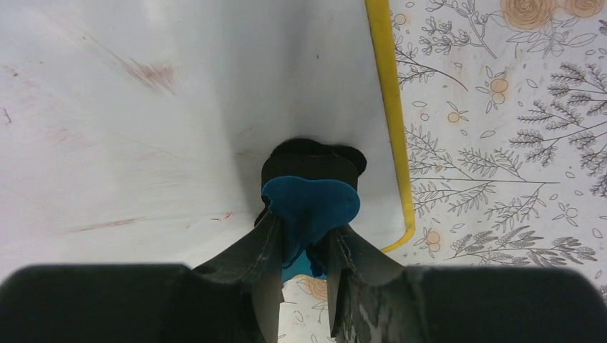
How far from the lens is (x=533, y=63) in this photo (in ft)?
0.779

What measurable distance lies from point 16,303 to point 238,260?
0.174 ft

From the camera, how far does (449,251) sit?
0.246 meters

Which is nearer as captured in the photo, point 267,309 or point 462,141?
point 267,309

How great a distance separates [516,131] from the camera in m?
0.240

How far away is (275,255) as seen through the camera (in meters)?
0.107

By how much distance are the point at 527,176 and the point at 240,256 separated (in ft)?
0.807

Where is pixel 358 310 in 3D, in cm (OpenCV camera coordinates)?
(1.0, 2.7, 6.2)

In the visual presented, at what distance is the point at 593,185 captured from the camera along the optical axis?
23.5 cm

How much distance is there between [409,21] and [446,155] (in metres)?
0.111

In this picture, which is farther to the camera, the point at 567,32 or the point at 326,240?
the point at 567,32

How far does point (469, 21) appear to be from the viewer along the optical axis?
0.242 meters

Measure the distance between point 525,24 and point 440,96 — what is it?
0.273 ft

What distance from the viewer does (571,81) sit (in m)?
0.235

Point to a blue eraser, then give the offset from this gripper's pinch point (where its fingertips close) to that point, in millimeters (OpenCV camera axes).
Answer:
(311, 204), offset (3, -7, -36)

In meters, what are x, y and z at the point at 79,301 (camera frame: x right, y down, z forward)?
(-0.024, 0.013, 0.032)

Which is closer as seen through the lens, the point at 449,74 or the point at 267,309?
the point at 267,309

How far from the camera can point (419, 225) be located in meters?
0.248
